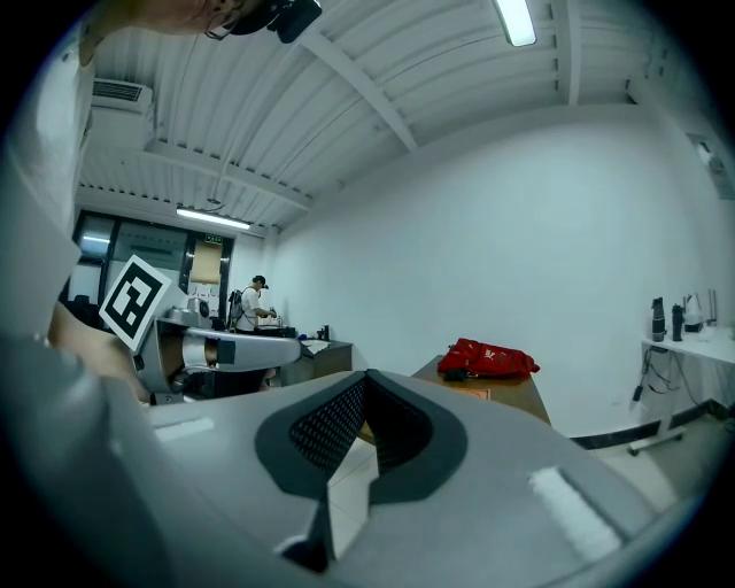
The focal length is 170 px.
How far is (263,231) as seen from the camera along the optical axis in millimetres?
3405

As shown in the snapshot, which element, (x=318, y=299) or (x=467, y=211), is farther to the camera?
(x=318, y=299)

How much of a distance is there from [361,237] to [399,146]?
1.136 meters

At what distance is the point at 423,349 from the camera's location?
128.9 centimetres

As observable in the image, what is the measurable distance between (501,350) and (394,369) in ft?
2.891

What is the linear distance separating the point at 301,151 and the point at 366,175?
82.4 centimetres

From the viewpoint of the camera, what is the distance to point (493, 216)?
3.383ft

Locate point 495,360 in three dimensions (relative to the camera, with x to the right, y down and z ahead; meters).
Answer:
(0.652, 0.359, 0.739)

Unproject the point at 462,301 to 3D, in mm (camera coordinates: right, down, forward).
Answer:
(667, 81, 1144)

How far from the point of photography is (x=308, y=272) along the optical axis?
2.401 m

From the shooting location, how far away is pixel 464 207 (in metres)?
1.167

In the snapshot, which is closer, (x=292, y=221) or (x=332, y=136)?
(x=332, y=136)

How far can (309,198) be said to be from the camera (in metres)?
2.537

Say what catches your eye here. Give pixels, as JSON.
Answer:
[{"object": "box", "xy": [479, 393]}]

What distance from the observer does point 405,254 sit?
1.464 metres

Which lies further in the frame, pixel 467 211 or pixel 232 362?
pixel 467 211

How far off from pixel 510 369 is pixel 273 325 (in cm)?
306.4

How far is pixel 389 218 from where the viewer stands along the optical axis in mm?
1604
